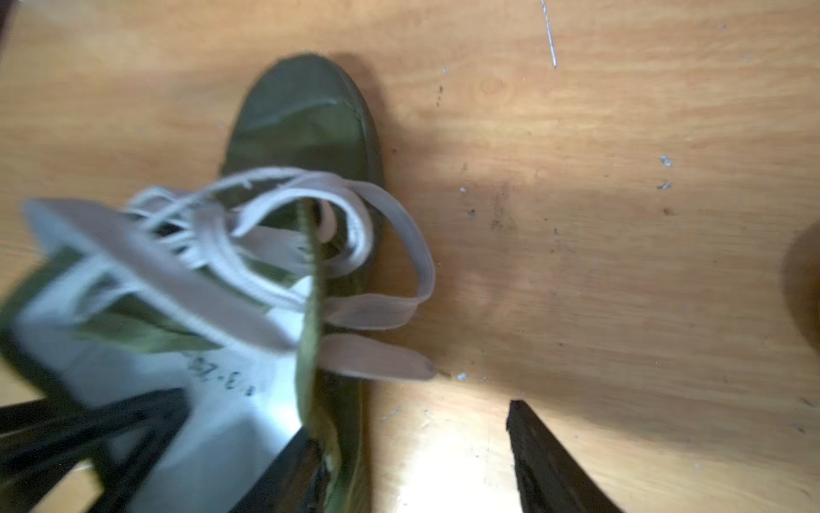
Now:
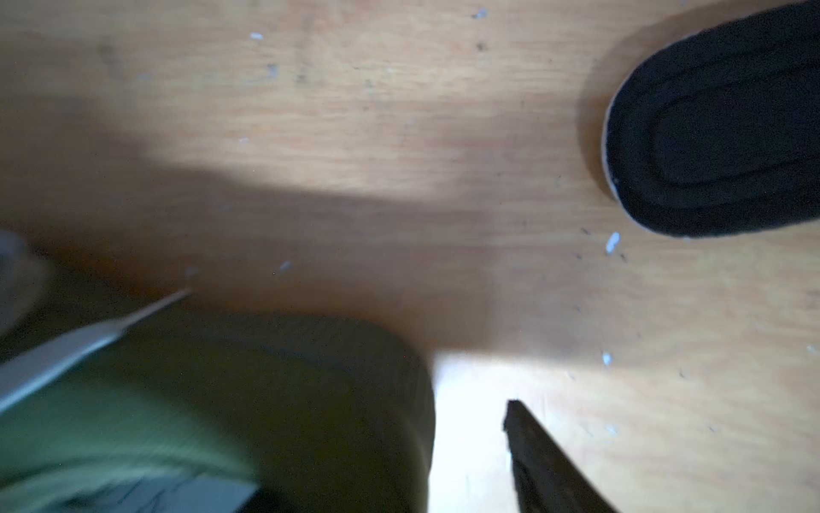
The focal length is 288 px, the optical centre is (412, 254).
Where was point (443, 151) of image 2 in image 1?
[629, 296]
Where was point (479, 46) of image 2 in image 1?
[666, 211]
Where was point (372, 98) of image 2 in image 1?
[558, 243]
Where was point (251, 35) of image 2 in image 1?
[459, 189]
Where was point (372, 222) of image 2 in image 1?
[552, 351]
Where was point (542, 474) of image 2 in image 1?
on the gripper
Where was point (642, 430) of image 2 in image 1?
out of view
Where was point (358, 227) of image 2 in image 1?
[537, 353]
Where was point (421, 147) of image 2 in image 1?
[605, 290]
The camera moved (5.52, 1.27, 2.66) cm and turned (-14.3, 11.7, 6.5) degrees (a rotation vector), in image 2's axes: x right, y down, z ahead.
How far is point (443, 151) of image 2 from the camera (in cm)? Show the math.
Same point in image 1: (629, 296)
Lens distortion: small
With the camera's turn undone = (629, 296) rotated by (14.3, -11.7, -6.5) degrees = (548, 204)
Shift in x = 548 - 443 = 105 px
Pixels from centre = 548 - 412 = 136 px
Depth = (focal length × move right - pixels from centre × move ahead) / shift = (288 × 5.52 - 136 × 2.66) / 105 = (1589.76 - 361.76) / 105 = 1228 / 105 = 11.7 cm
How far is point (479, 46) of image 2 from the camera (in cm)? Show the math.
Same point in image 1: (666, 211)
Lens distortion: small, but non-square pixels can throw off triangulation
Estimated depth ≈ 11.2 cm
